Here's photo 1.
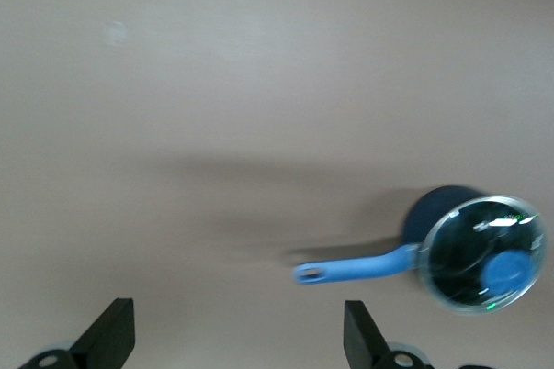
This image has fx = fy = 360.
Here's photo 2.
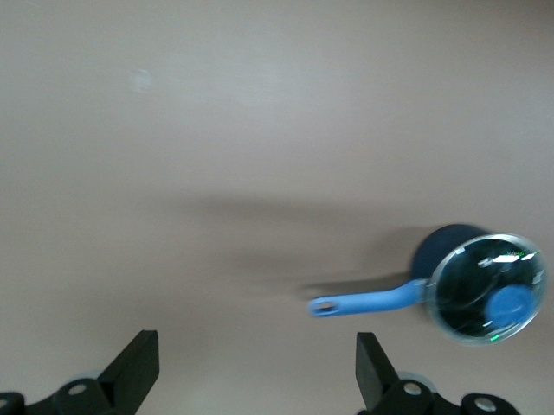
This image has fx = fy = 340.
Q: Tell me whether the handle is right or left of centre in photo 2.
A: right
